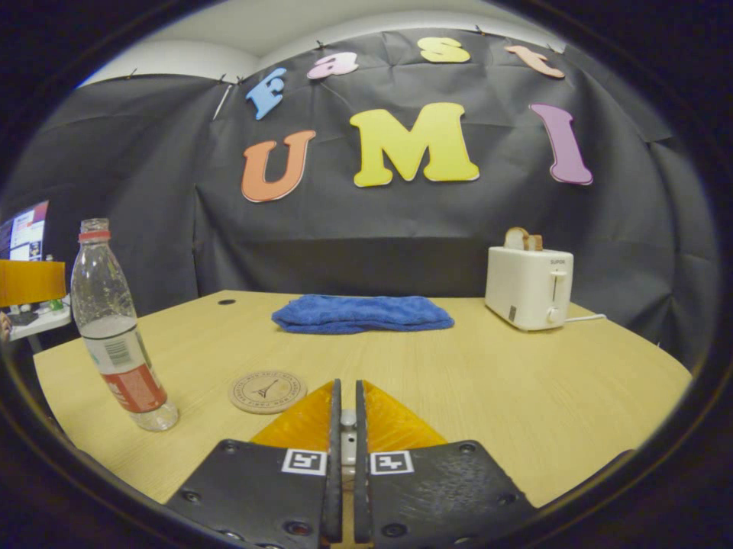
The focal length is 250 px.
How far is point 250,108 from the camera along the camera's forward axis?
828 mm

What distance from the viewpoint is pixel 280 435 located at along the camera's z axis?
8.0 centimetres

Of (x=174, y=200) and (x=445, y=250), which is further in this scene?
(x=174, y=200)

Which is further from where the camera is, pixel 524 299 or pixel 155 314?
pixel 155 314

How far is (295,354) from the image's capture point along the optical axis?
351 mm

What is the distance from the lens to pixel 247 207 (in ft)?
2.673

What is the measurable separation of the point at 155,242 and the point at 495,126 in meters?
1.296

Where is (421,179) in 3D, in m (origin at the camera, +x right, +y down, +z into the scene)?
(0.158, -0.301, 0.629)

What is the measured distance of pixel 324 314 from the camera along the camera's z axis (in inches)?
18.83

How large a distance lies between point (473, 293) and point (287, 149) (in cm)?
84.1

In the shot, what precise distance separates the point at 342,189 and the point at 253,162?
451mm

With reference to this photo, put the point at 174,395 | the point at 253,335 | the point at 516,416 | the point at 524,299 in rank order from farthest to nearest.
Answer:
1. the point at 253,335
2. the point at 524,299
3. the point at 174,395
4. the point at 516,416

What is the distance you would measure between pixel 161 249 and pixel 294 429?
105.6cm

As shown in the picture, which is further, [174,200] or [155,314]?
[174,200]

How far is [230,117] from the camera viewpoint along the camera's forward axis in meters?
0.843

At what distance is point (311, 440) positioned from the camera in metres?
0.079

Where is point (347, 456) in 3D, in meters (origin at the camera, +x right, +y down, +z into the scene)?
(-0.006, 0.081, 0.071)

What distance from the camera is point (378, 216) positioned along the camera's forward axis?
2.212ft

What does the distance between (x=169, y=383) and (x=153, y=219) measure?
0.881 m

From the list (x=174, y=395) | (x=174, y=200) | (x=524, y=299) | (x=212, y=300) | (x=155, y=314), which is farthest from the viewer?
(x=174, y=200)

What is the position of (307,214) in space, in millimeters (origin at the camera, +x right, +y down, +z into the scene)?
(-185, -217, 742)

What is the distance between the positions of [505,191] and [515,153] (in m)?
0.141

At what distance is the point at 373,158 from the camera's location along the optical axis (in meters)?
0.668
